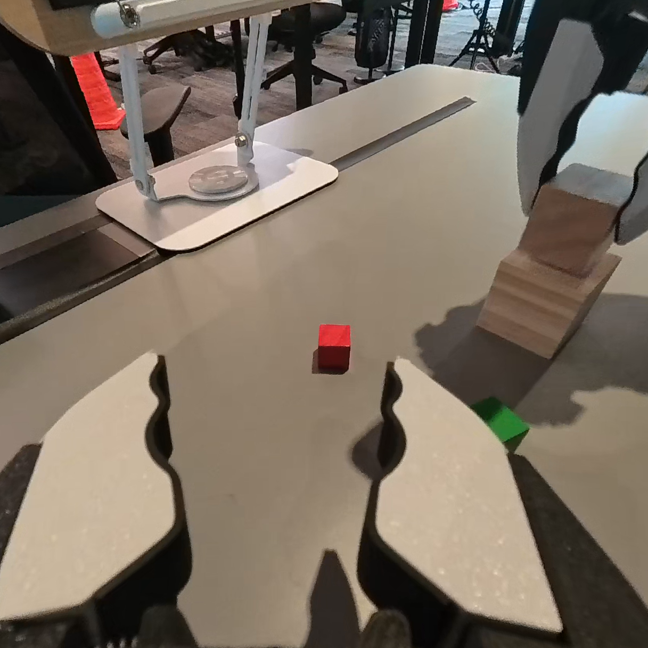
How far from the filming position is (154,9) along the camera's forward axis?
1.011 ft

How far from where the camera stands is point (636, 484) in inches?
8.66

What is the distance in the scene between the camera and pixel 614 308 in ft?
1.08

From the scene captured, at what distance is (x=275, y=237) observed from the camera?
0.41 metres

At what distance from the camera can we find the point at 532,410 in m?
0.26

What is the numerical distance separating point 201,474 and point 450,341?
7.23 inches

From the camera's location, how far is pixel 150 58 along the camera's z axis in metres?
4.08

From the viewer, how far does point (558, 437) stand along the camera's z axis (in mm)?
241

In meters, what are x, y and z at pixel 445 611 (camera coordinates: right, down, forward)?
(0.018, 0.043, 0.059)

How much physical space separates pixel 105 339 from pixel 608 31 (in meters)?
0.32

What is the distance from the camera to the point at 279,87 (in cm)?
359.1

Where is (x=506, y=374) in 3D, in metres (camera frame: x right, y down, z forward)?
(0.111, 0.035, 0.277)

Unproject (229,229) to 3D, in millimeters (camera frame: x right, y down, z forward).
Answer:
(-90, -82, 406)

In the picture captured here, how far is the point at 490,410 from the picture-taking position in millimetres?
221
